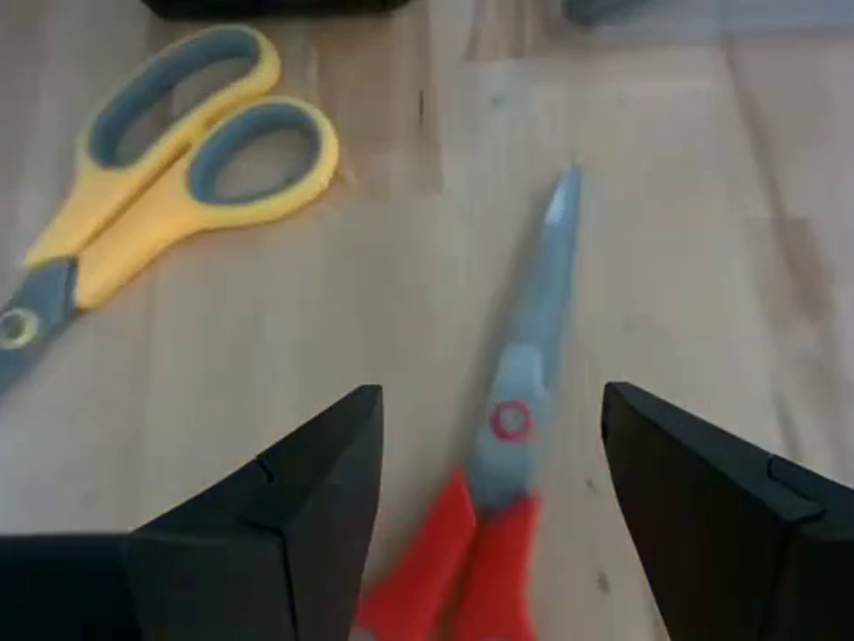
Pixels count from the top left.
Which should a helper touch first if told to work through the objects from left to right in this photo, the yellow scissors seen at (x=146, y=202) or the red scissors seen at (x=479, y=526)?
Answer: the yellow scissors
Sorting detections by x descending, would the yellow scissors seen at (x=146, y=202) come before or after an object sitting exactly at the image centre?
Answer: after
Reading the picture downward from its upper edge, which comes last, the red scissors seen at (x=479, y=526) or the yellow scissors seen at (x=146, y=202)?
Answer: the red scissors
